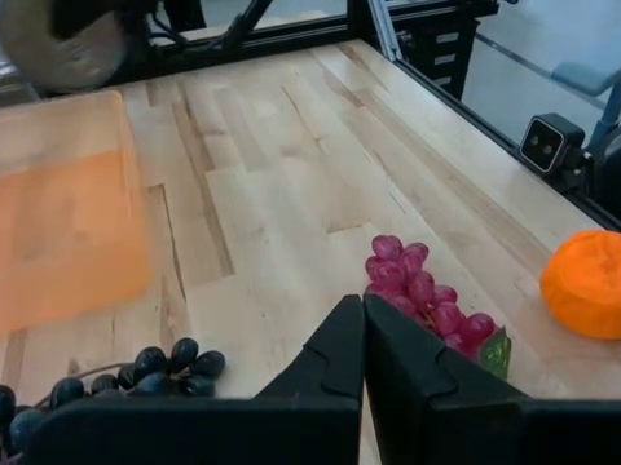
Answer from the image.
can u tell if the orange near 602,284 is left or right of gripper Right.
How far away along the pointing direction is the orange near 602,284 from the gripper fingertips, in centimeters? About 14.5 cm.
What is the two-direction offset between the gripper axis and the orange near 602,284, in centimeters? Right by 16.8 cm / down by 6.5 cm.
